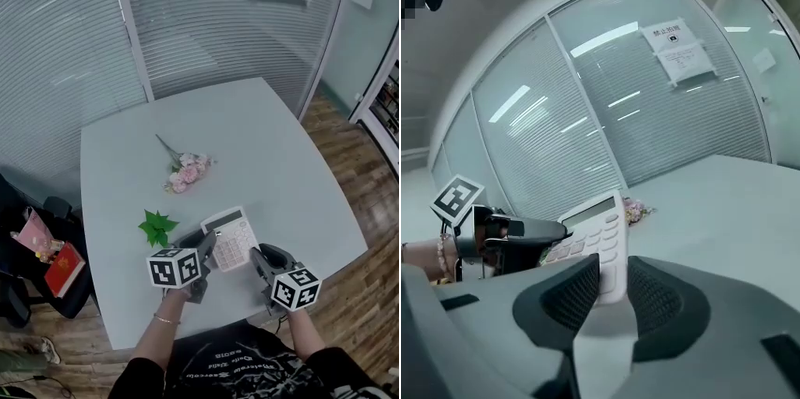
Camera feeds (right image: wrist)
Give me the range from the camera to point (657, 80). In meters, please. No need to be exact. The camera is 0.67 m from point (657, 80).
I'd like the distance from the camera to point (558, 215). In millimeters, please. 1180 mm.
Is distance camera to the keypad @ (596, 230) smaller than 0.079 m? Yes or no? No
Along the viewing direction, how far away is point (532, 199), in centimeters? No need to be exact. 121 cm, roughly.
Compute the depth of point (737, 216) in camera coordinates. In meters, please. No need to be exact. About 0.23 m.
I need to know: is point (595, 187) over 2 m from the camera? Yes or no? No
